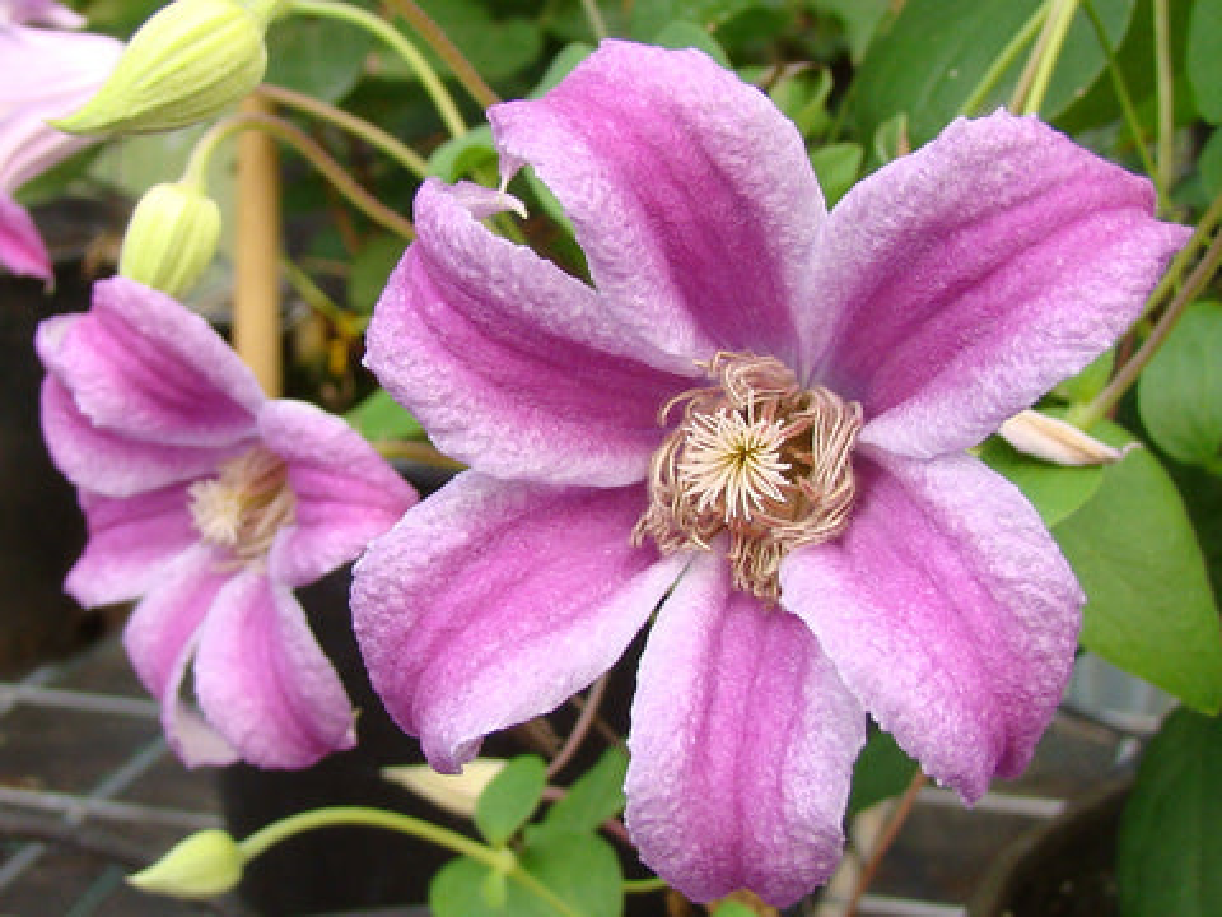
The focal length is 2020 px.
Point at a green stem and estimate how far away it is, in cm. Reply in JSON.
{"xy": [309, 156], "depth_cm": 26.2}
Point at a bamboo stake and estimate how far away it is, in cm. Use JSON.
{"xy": [258, 253], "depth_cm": 28.4}
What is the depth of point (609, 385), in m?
0.20
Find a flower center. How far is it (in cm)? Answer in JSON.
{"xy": [752, 469], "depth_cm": 20.3}
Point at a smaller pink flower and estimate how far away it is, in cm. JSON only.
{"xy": [210, 523], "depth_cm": 26.2}
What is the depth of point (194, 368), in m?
0.24
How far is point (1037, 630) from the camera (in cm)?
17.5
